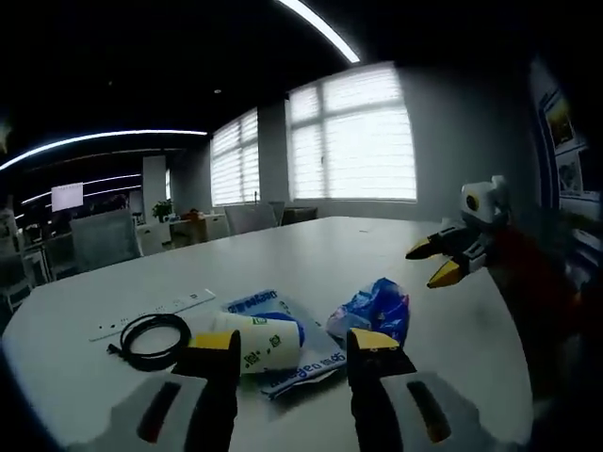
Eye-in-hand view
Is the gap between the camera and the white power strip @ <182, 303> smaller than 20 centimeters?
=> Nope
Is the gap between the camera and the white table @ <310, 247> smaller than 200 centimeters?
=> Yep
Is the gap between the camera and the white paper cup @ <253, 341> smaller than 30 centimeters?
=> Yep
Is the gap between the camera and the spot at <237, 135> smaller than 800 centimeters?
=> Yep
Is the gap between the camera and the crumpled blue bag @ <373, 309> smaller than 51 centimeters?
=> Yep
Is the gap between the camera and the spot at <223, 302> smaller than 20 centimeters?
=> Nope
